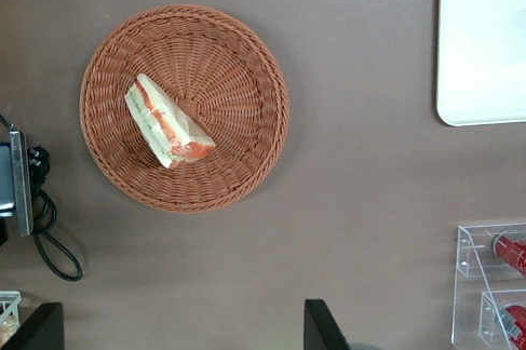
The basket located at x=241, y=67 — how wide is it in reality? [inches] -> Around 11.5 in.
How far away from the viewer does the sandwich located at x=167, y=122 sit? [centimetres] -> Around 54.6 cm.
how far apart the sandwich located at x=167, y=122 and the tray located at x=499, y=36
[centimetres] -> Around 50.1 cm.
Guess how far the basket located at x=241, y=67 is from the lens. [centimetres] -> Around 61.5 cm.
